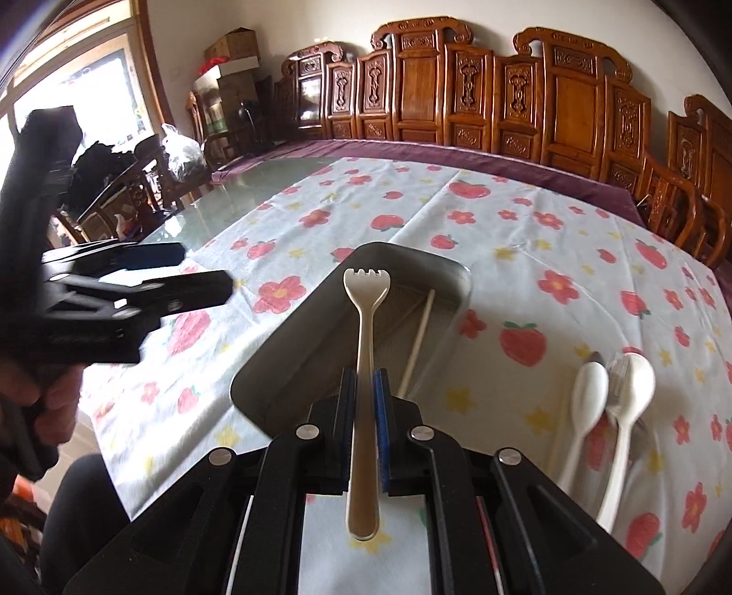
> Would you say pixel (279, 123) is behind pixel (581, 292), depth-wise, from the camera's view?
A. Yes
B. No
A
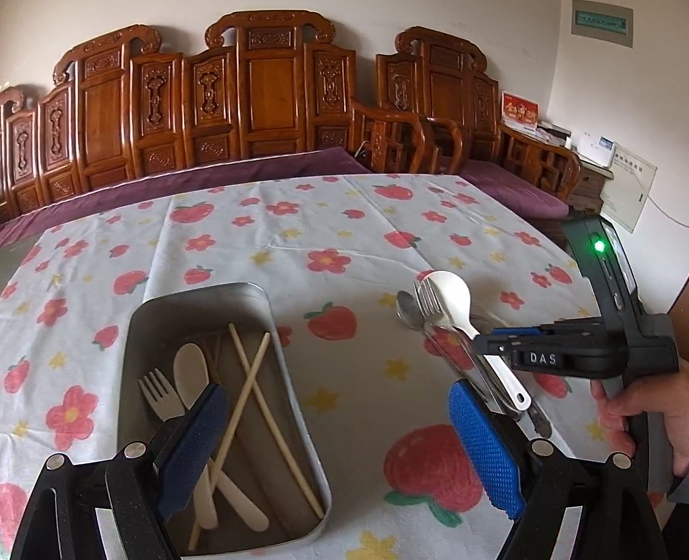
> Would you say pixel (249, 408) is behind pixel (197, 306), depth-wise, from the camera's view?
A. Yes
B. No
B
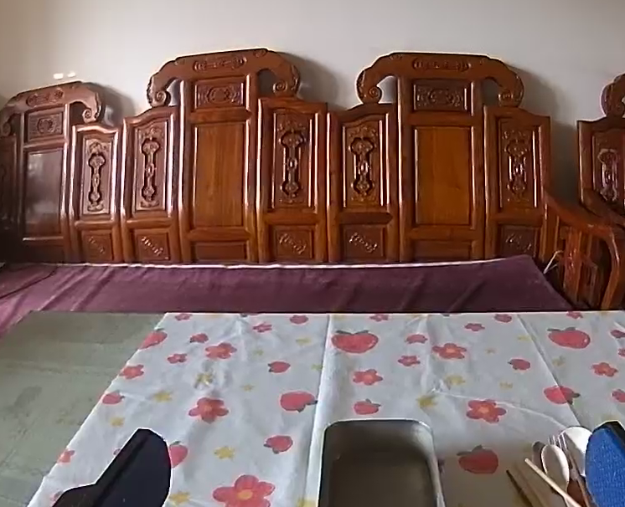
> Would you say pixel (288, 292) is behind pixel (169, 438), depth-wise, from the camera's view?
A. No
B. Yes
B
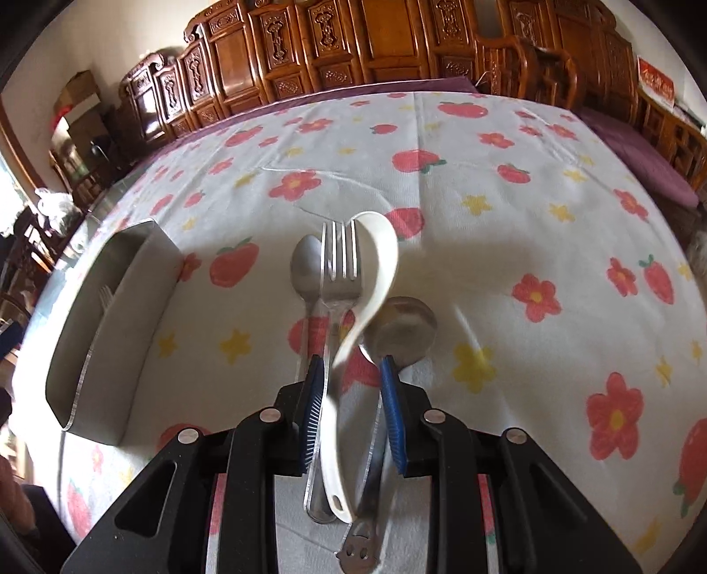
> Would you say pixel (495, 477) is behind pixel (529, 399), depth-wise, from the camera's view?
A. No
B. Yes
A
